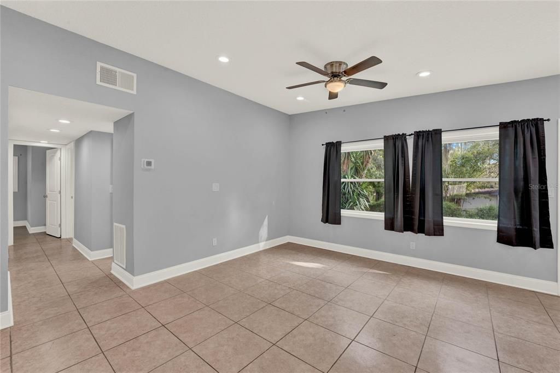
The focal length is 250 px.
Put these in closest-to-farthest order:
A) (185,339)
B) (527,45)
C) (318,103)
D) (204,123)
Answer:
(185,339) < (527,45) < (204,123) < (318,103)

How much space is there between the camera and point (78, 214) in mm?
5062

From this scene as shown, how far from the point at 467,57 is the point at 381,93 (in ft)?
4.46

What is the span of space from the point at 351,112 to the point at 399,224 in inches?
90.3

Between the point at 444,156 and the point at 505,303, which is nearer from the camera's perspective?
the point at 505,303

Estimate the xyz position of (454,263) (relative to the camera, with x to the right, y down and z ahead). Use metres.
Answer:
(2.74, 1.21, 4.00)

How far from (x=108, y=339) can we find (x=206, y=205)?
2.18 m

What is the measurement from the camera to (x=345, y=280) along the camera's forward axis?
367cm

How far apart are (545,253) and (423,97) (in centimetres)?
278

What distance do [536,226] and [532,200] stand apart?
34 cm

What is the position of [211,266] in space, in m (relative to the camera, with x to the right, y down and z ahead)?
(-1.12, 1.30, 4.14)

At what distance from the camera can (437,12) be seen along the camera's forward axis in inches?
88.3

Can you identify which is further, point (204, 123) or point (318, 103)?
point (318, 103)

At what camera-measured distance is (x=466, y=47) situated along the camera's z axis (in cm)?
280

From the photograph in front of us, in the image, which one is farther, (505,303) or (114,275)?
(114,275)

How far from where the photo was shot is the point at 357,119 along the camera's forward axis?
4.93 meters

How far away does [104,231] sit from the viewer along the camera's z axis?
4.65 m

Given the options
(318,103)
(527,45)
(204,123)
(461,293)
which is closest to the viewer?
(527,45)

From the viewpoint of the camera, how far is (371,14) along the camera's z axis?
7.52ft

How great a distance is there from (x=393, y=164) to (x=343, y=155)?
111 centimetres

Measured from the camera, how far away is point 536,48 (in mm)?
2760

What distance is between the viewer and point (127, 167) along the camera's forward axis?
3422 millimetres

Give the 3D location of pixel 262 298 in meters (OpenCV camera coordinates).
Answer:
(-0.21, 1.35, 3.07)
